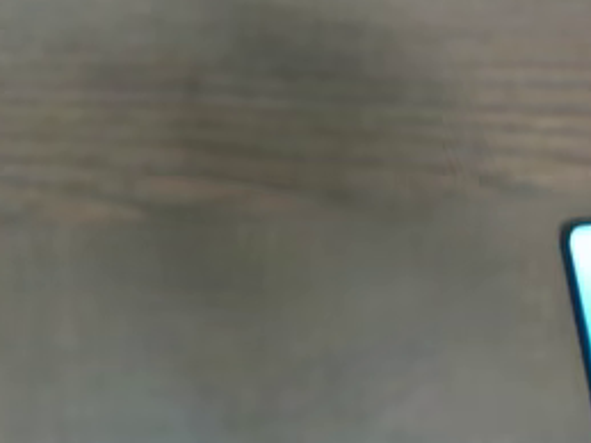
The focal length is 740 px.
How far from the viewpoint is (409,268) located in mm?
365

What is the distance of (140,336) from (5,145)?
120 mm

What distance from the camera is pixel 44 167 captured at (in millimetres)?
369

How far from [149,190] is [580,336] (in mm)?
220

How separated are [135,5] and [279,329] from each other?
193mm

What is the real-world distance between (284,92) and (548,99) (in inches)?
5.66

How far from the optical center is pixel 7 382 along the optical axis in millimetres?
339

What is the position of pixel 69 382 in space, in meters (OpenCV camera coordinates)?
(-0.101, 0.071, 0.340)

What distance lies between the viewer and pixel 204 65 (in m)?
0.391

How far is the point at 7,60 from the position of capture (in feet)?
1.264

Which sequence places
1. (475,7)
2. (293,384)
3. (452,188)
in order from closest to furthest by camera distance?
1. (293,384)
2. (452,188)
3. (475,7)

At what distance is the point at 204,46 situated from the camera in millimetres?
395

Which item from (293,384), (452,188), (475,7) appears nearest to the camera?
(293,384)

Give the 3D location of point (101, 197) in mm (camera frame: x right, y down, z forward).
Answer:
(-95, -12, 366)

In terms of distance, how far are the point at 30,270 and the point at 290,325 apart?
0.125 metres

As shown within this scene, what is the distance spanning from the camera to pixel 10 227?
14.15 inches

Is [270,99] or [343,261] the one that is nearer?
[343,261]

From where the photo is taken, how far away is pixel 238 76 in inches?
15.38

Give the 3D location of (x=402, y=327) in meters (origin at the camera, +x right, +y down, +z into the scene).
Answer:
(0.051, 0.049, 0.356)

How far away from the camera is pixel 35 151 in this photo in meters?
0.372

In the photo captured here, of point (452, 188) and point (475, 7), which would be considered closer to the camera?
point (452, 188)

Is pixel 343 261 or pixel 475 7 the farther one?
pixel 475 7

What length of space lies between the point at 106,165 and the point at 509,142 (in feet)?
0.685
